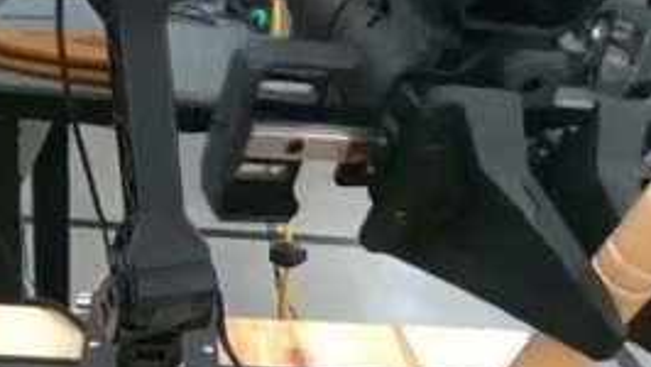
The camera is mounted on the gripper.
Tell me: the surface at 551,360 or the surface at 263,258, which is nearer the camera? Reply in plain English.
Between the surface at 551,360 and the surface at 263,258, the one closer to the camera is the surface at 551,360.

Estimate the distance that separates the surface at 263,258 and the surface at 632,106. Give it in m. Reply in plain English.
The 3D distance between the surface at 263,258 and the surface at 632,106 comes to 2.540 m.

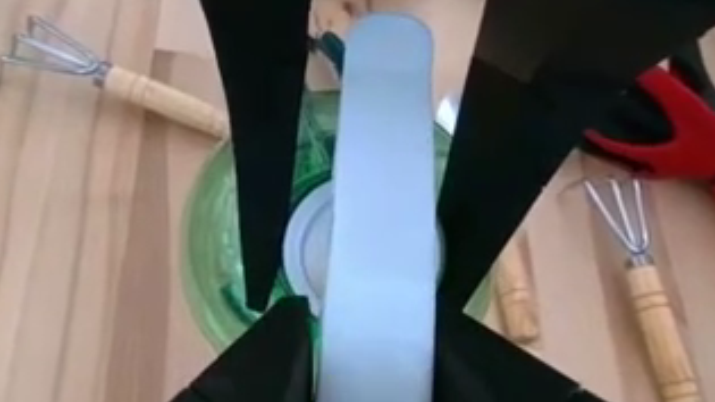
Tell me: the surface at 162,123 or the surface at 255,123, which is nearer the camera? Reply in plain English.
Between the surface at 162,123 and the surface at 255,123, the one closer to the camera is the surface at 255,123.

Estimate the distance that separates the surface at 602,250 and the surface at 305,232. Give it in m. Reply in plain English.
The 3D distance between the surface at 602,250 and the surface at 305,232 comes to 0.360 m.

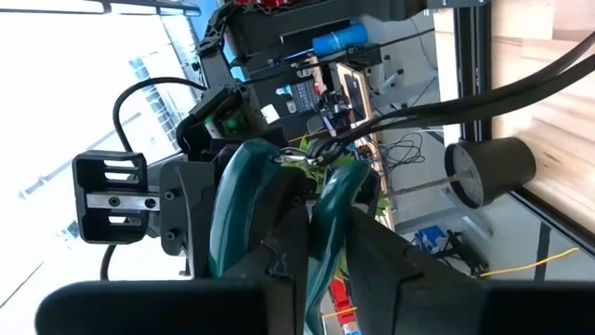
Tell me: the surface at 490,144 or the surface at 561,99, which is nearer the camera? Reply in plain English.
Between the surface at 490,144 and the surface at 561,99, the one closer to the camera is the surface at 561,99.

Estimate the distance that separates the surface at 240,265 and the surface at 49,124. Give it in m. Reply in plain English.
The 3D distance between the surface at 240,265 and the surface at 49,124 comes to 3.629 m.

